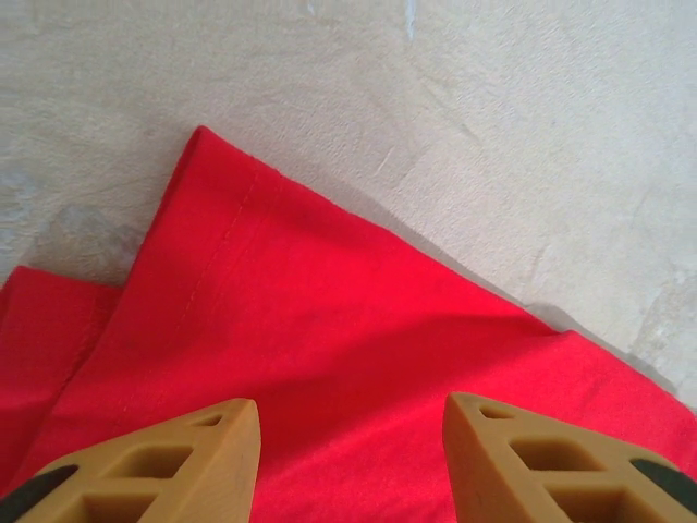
1. Needed: the hand-frame displacement taking the fingertips to the red cloth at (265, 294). Measure in meters. A rough figure will do. Leave out the unit. Positive means right and down and forward.
-0.02, -0.01, 0.03
